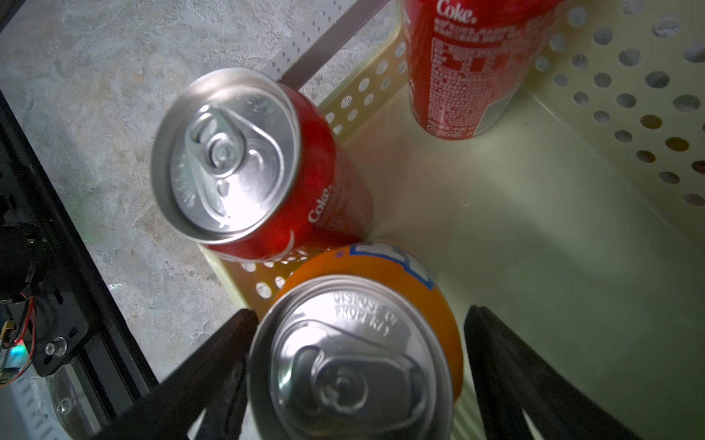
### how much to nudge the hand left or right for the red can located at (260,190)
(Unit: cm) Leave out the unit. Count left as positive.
3.6

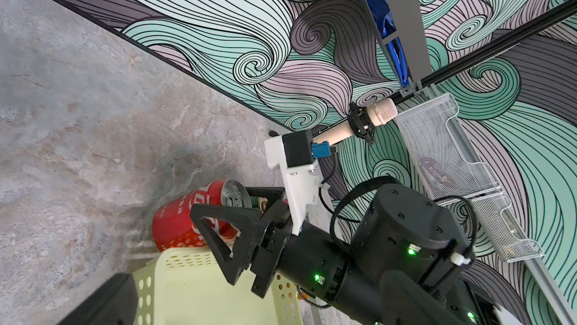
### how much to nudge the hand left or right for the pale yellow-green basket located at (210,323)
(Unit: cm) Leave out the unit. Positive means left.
6.3

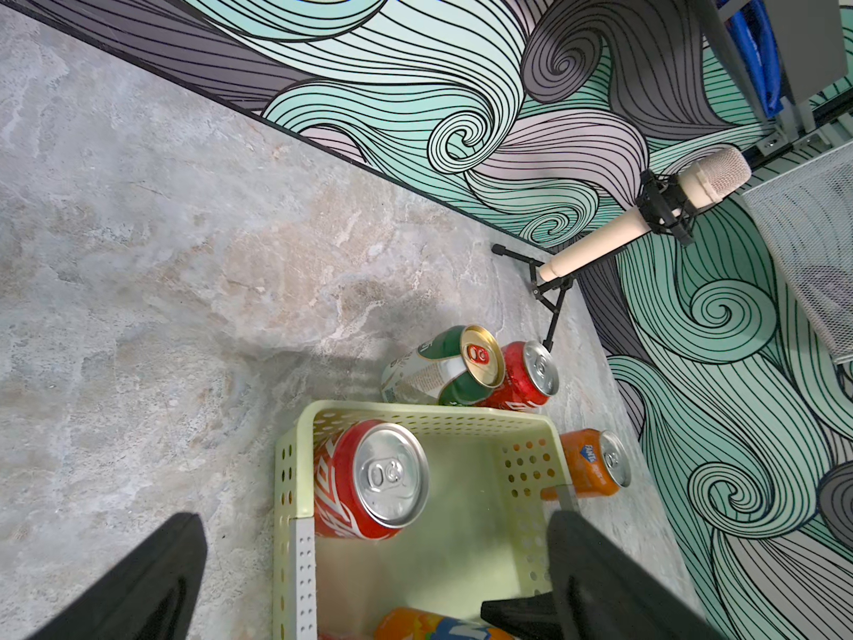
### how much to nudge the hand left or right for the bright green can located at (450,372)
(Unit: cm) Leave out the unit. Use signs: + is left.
-6.4

